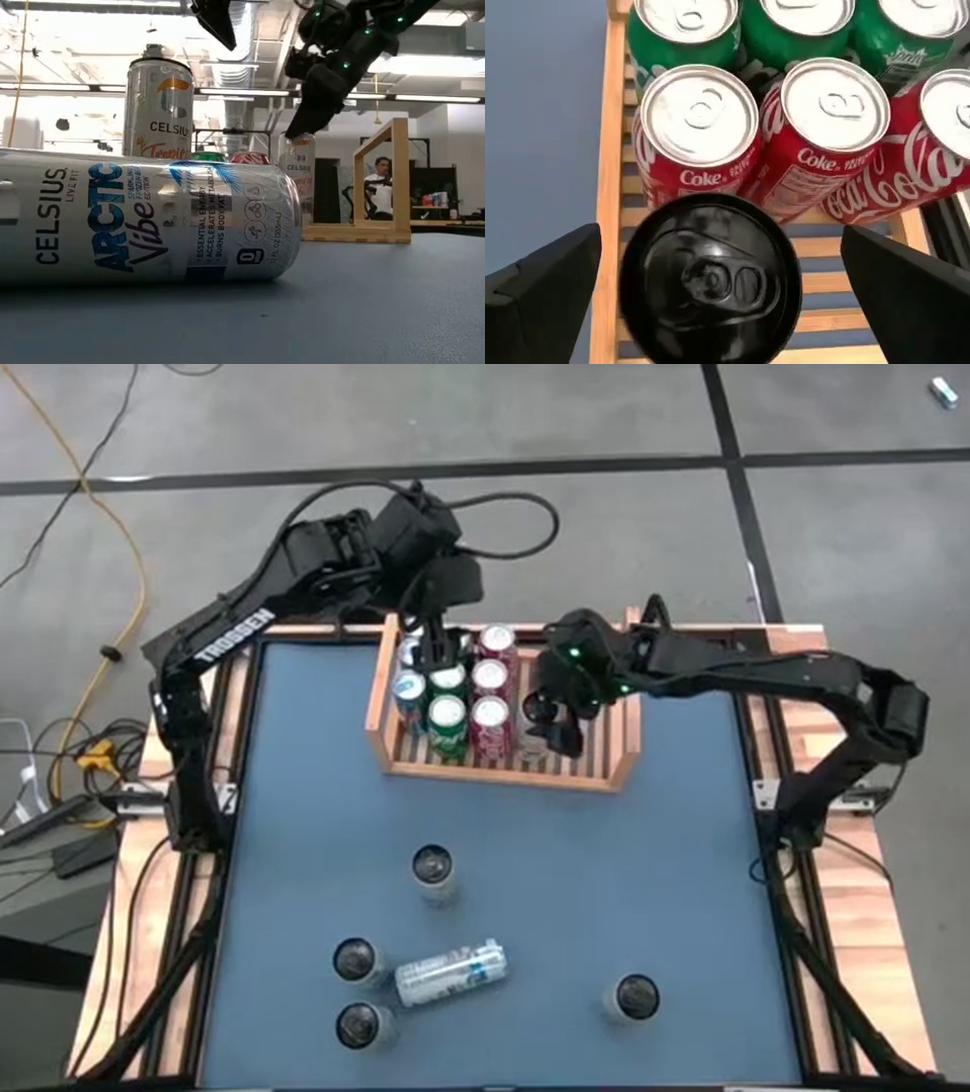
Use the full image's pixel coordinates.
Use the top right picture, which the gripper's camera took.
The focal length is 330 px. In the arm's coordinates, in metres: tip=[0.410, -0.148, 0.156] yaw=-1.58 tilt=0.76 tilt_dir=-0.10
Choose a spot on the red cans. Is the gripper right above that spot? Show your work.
Red cans: at (765, 131)
Going straight down, the gripper lands at: (724, 239)
Offset right in the image ≈ 0.029 m
Offset up in the image ≈ 0.065 m
Image right, in the arm's axes = (cos(yaw), sin(yaw)) = (cos(-1.58), sin(-1.58)) = (-0.009, -1.000)
Image up, in the arm's axes = (-sin(yaw), cos(yaw)) = (1.000, -0.009)
Move = offset right × image right + offset up × image up = 0.029 × (-0.009, -1.000) + 0.065 × (1.000, -0.009) = (0.065, -0.030) m
Goal = tip + move = (0.410, -0.148) + (0.065, -0.030) = (0.475, -0.178) m
Length of the move = √(0.065² + (-0.030)²) = 0.072 m
Lined up (within 0.02 m)? 0.072 ≥ 0.02, so no
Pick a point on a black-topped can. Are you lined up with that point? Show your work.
Black-topped can: at (710, 278)
Going straight down, the gripper lands at: (724, 239)
Offset right in the image ≈ -0.005 m
Offset up in the image ≈ -0.013 m
Image right, in the arm's axes = (cos(yaw), sin(yaw)) = (cos(-1.58), sin(-1.58)) = (-0.009, -1.000)
Image up, in the arm's axes = (-sin(yaw), cos(yaw)) = (1.000, -0.009)
Move = offset right × image right + offset up × image up = -0.005 × (-0.009, -1.000) + (-0.013) × (1.000, -0.009) = (-0.013, 0.005) m
Goal = tip + move = (0.410, -0.148) + (-0.013, 0.005) = (0.397, -0.143) m
Length of the move = √((-0.013)² + 0.005²) = 0.014 m
Lined up (within 0.02 m)? 0.014 < 0.02, so yes
